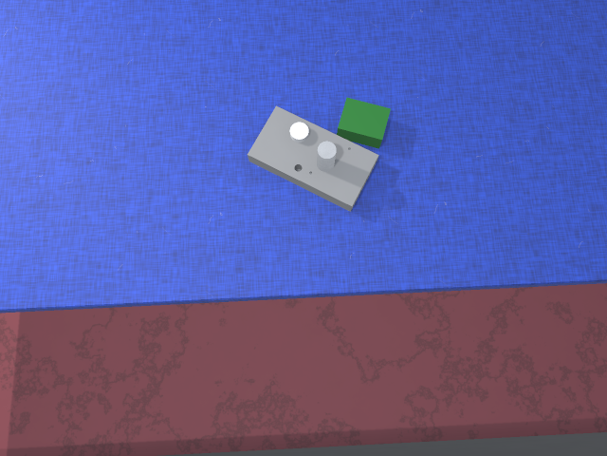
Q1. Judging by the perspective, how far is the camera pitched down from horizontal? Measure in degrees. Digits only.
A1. 75

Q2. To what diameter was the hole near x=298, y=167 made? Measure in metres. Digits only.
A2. 0.011

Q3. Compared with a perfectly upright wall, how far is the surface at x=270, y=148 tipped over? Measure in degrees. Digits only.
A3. 90

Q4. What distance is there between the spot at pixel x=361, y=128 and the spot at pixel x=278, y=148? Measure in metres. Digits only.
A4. 0.128

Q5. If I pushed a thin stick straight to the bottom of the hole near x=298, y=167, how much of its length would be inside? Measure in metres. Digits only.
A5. 0.018

